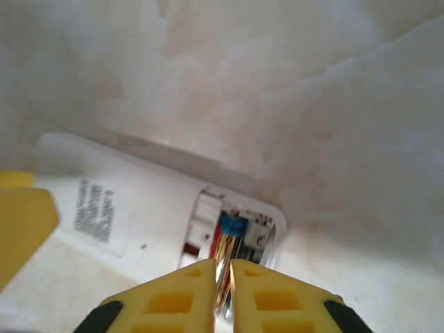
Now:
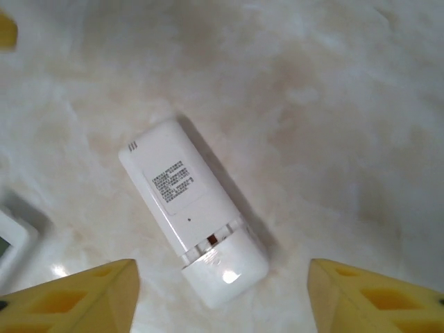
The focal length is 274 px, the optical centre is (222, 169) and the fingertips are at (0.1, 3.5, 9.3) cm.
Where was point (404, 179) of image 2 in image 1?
out of view
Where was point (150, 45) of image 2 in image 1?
out of view
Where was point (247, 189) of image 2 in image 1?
[193, 142]
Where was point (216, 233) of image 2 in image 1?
[188, 238]
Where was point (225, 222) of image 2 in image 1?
[188, 214]
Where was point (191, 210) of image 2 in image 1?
[136, 232]
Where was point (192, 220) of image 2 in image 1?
[148, 244]
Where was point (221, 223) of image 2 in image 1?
[183, 220]
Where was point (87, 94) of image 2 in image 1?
out of view
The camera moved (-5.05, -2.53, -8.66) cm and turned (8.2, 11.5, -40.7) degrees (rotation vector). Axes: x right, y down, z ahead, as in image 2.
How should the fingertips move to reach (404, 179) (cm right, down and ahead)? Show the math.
In image 1: out of view, so can't triangulate
Depth by eye ≈ 20.4 cm
Right of the camera ≈ 13.8 cm
Down from the camera ≈ 0.7 cm
Offset = (right, down, depth) − fingertips = (13.8, 0.7, 20.4) − (0.1, 3.5, 9.3) = (13.7, -2.8, 11.1) cm
Between the fingers? no
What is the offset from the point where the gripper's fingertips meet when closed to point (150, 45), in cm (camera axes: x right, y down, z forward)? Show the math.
In image 1: out of view, so can't triangulate
Depth by eye ≈ 24.2 cm
Right of the camera ≈ -6.4 cm
Down from the camera ≈ -11.1 cm
Offset = (right, down, depth) − fingertips = (-6.4, -11.1, 24.2) − (0.1, 3.5, 9.3) = (-6.5, -14.6, 14.9) cm
Between the fingers? no
